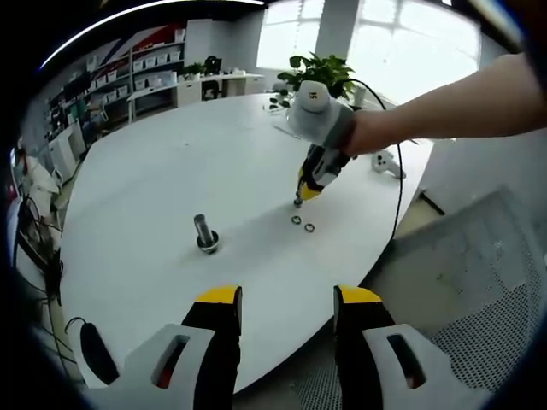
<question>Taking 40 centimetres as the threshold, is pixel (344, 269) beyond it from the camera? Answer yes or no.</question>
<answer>no</answer>
